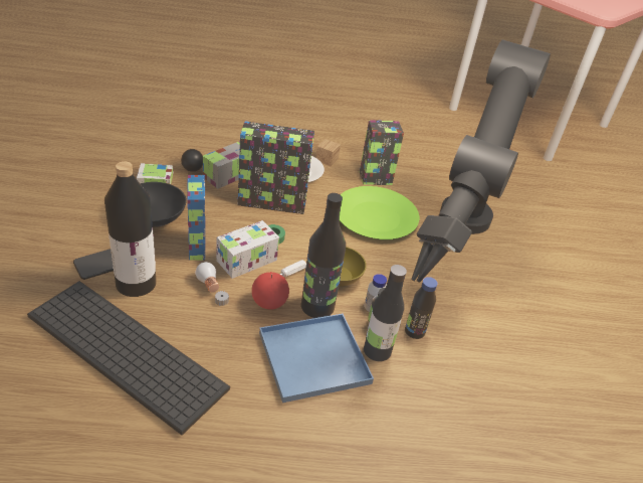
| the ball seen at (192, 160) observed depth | 1.71 meters |
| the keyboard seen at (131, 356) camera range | 1.23 meters |
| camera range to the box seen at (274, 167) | 1.57 meters |
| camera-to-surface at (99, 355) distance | 1.22 meters |
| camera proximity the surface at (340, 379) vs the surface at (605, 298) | the surface at (340, 379) |
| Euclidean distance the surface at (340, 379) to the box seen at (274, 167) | 0.57 meters |
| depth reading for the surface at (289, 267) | 1.47 meters |
